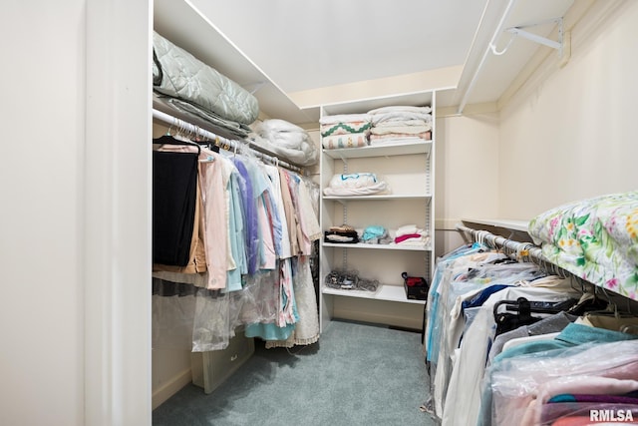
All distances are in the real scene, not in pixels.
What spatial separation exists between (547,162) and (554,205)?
0.80ft

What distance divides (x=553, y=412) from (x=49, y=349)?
1145 mm

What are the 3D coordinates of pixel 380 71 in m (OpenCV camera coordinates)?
(0.54, -1.24, 2.09)

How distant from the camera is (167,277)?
3.38 ft

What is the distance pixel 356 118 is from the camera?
198 cm

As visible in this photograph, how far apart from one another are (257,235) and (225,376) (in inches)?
40.6

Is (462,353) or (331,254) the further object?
(331,254)

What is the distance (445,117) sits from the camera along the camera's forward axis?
2.12 m

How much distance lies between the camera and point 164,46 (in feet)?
3.24

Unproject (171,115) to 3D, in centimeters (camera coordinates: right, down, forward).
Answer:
(-73, -49, 119)

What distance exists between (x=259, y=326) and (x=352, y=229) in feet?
3.42

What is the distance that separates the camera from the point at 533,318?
2.06ft

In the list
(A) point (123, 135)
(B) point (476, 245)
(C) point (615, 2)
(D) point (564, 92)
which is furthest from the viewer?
(B) point (476, 245)

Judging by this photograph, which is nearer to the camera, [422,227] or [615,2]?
[615,2]

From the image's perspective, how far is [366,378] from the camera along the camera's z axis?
59.8 inches

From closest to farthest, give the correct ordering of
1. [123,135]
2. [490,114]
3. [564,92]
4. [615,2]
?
[123,135], [615,2], [564,92], [490,114]

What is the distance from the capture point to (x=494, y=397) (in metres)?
0.45

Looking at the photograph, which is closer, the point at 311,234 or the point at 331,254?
the point at 311,234

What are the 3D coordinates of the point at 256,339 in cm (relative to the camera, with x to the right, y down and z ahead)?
(-51, 105, 197)

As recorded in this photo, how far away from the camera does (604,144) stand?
3.00 ft

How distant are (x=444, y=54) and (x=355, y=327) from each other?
2.40 m

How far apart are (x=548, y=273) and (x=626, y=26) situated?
89 cm

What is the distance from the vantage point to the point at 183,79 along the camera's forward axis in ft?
3.44
